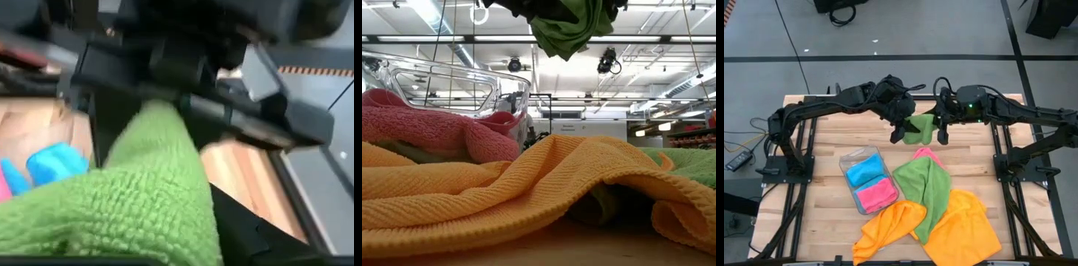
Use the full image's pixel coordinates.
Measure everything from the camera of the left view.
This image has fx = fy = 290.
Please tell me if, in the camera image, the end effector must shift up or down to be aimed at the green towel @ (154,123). Up.
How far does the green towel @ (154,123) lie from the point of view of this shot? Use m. 0.108 metres.
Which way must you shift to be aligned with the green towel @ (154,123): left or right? Left.
